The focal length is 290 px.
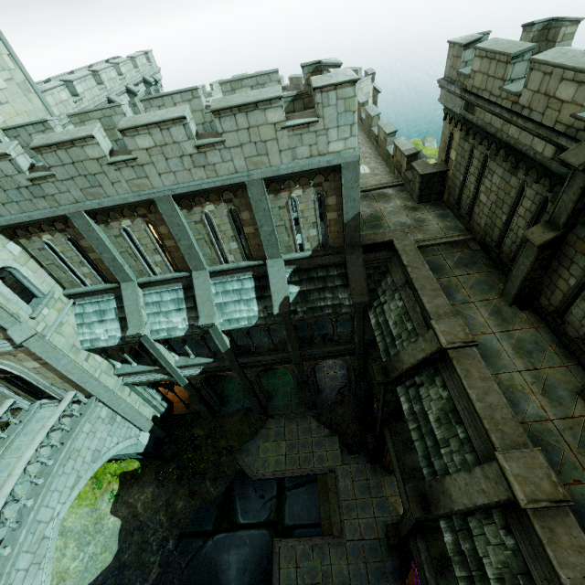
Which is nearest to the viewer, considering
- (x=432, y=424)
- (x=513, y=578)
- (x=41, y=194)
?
(x=513, y=578)

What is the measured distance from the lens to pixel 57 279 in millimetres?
12828

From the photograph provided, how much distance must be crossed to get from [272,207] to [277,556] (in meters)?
16.0

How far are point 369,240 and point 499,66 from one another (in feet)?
21.1

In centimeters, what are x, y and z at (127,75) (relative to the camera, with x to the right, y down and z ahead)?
(-1184, -1557, 2098)

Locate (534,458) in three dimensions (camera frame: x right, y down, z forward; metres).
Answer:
(4.84, 3.32, 5.86)

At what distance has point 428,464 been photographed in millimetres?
8008

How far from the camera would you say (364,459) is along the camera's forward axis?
16.3 m

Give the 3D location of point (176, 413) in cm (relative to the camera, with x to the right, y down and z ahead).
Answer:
(-751, 787, 1900)

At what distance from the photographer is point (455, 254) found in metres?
11.5

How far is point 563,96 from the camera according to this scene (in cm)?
689

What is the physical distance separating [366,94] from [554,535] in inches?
1326

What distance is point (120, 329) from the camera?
13352mm

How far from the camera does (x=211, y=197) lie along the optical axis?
10.3 meters

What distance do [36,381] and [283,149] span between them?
1451 cm

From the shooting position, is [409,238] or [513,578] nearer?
[513,578]

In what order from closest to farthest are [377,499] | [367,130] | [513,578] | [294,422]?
[513,578], [377,499], [294,422], [367,130]

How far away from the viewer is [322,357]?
587 inches

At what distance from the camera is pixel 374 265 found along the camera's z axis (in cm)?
1224

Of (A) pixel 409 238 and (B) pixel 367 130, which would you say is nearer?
(A) pixel 409 238

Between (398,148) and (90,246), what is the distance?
15.6m

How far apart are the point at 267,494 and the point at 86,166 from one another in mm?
17277

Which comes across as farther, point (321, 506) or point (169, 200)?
point (321, 506)
